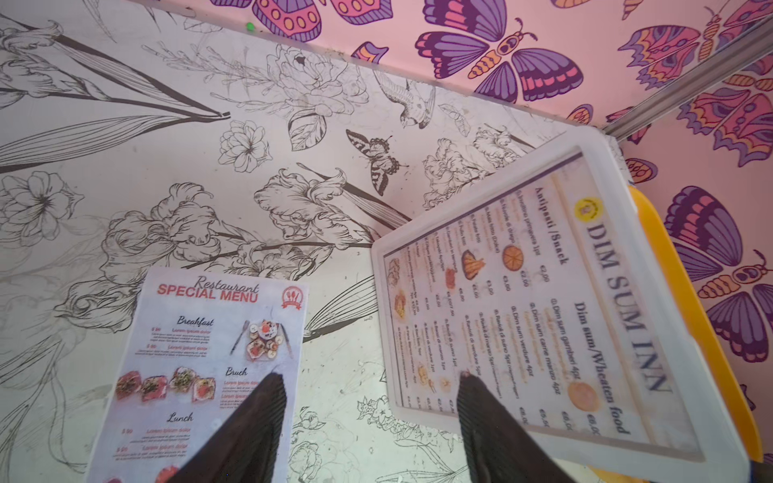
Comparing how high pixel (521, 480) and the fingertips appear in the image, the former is lower.
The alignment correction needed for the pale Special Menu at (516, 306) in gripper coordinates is 9 cm to the right and 3 cm down.
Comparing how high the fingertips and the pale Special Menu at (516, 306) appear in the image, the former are lower.
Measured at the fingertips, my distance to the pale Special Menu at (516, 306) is 13 cm.
